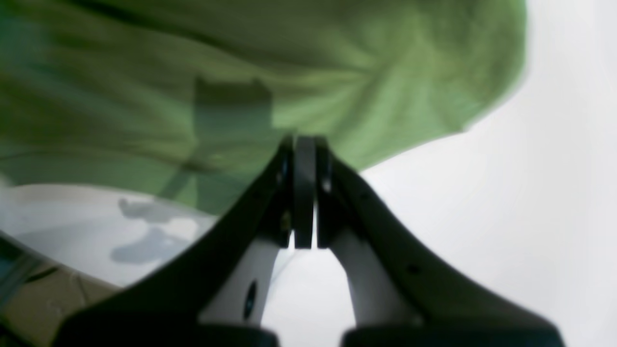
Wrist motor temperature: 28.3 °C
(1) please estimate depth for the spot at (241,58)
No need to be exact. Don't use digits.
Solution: One hundred fifty-one millimetres.
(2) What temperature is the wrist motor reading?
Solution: The wrist motor reads 28.3 °C.
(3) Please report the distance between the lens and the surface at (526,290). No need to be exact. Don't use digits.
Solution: Two hundred sixty-one millimetres.
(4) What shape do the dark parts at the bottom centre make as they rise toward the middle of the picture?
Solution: A pointed, narrowing shape
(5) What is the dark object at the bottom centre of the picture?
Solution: The gripper's fingers
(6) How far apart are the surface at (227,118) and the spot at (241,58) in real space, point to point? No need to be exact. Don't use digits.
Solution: Thirty-seven millimetres.
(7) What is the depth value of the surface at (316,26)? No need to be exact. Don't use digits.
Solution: One hundred forty-seven millimetres.
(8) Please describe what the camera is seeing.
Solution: A crumpled piece of green cloth is spread over a plain white surface, with dark gripper fingers reaching up from the bottom of the view. The image is blurry, and a shadow falls across the cloth. A bit of something brownish shows in the lower left corner.
